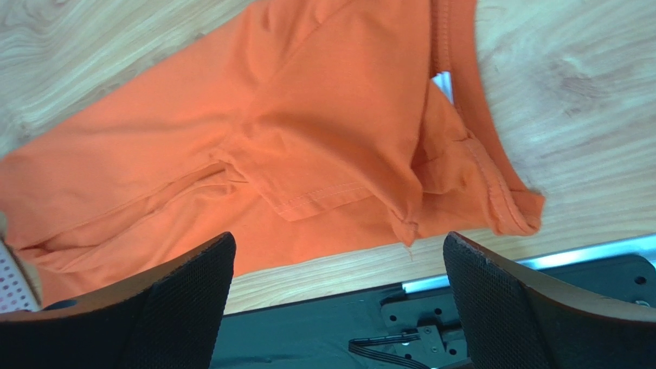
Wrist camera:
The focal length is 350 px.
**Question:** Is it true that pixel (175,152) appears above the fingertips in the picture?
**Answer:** yes

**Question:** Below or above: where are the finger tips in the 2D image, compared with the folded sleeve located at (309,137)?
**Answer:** below

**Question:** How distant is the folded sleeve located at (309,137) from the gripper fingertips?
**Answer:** 5.3 in

